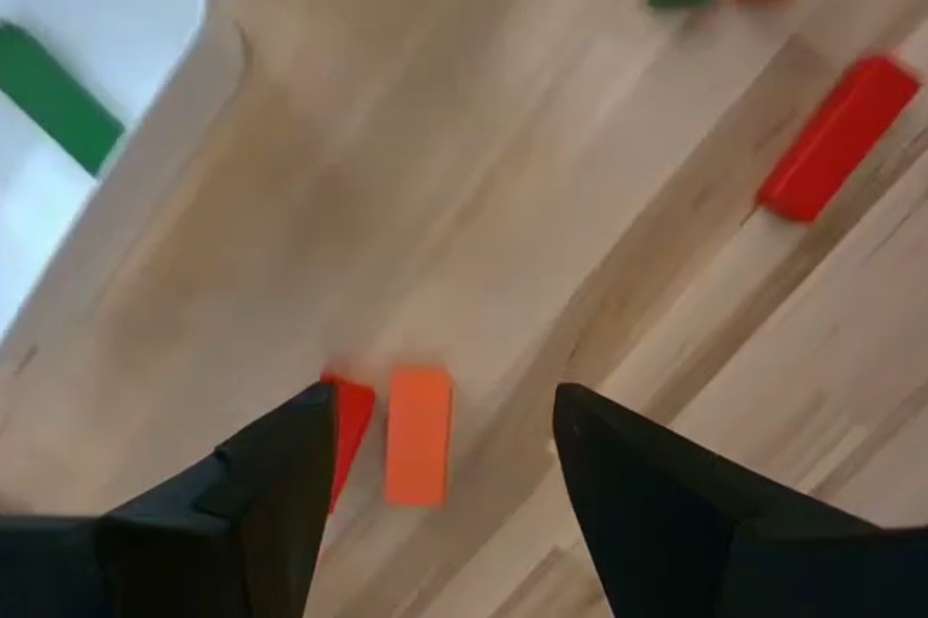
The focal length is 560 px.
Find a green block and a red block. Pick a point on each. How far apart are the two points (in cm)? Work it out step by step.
Green block: pixel (14, 60), depth ~ 24.4 cm
Red block: pixel (870, 96), depth ~ 24.4 cm
Difference in the image plane ~ 38.0 cm
Depth difference = 24.4 - 24.4 = 0.0 cm
Distance = sqrt(difference in the image plane**2 + depth difference**2) = sqrt(38.0**2 + 0.0**2) = 38.0 cm
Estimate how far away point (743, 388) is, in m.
0.285
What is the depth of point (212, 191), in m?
0.266
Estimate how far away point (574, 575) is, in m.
0.308
